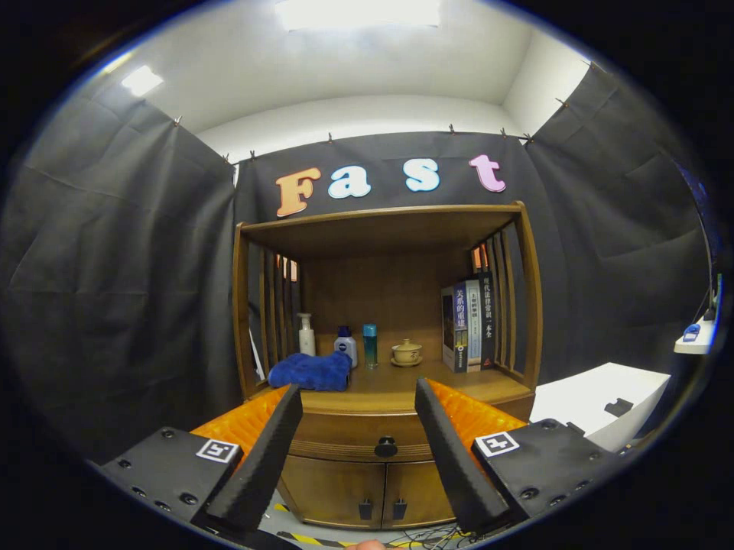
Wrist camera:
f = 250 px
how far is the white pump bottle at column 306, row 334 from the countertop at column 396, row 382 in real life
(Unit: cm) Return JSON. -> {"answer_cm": 30.9}
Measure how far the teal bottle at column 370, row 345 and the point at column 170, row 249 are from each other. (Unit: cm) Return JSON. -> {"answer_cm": 97.0}
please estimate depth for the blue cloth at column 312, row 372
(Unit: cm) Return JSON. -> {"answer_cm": 48.5}
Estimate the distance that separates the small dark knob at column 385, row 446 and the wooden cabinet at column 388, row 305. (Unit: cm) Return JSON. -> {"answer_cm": 51.3}
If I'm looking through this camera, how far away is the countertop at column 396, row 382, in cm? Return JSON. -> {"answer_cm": 54.3}
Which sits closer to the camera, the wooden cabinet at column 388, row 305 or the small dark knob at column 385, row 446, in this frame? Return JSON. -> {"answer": "small dark knob"}
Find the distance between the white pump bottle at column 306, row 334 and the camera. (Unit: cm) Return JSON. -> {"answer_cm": 70.1}
